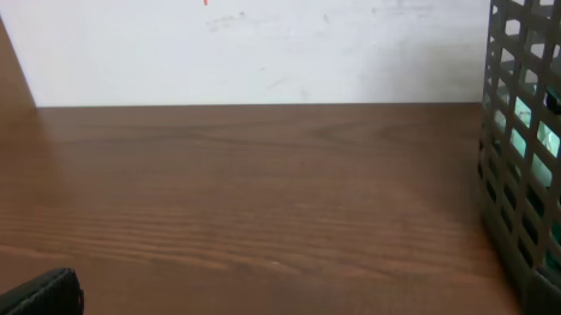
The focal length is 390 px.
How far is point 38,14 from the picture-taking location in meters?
0.619

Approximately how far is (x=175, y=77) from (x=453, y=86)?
446 millimetres

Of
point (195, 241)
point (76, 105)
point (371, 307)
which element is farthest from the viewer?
point (76, 105)

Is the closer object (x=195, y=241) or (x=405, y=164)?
(x=195, y=241)

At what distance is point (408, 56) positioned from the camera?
0.587m

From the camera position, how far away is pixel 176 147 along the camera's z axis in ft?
1.793

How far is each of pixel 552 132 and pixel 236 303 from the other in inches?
10.01

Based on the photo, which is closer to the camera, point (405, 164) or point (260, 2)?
point (405, 164)

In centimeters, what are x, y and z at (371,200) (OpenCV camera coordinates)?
(9.7, 4.6, 42.2)

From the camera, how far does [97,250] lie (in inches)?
14.86

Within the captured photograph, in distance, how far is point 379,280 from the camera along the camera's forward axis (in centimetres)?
33.0

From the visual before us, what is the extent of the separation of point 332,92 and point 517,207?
0.385 metres

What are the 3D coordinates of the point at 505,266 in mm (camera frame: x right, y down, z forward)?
(183, 89, 321)

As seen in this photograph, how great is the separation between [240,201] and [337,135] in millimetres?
188

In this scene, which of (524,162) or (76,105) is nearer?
(524,162)

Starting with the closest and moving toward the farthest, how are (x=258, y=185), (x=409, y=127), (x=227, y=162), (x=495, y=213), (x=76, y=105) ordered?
(x=495, y=213), (x=258, y=185), (x=227, y=162), (x=409, y=127), (x=76, y=105)

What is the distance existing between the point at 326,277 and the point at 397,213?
0.366 feet

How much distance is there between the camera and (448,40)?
568 millimetres

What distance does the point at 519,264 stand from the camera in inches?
11.39

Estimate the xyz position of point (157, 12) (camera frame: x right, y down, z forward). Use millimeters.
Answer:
(-191, -225, 595)

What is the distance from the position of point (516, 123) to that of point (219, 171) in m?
0.325

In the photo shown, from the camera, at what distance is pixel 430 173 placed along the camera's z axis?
1.506 feet

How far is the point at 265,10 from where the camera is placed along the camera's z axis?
57.6 cm
